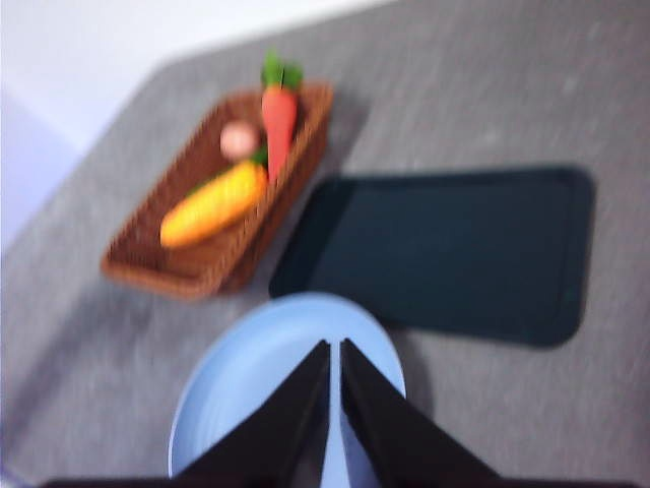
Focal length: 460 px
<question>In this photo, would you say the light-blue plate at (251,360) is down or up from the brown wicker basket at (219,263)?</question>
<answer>Down</answer>
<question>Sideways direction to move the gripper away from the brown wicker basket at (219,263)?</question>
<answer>Right</answer>
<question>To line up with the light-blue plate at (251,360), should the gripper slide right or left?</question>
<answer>Left</answer>
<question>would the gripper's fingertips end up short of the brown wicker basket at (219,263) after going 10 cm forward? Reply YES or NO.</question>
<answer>YES</answer>
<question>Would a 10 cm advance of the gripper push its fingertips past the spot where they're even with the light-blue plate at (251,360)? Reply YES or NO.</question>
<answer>NO</answer>
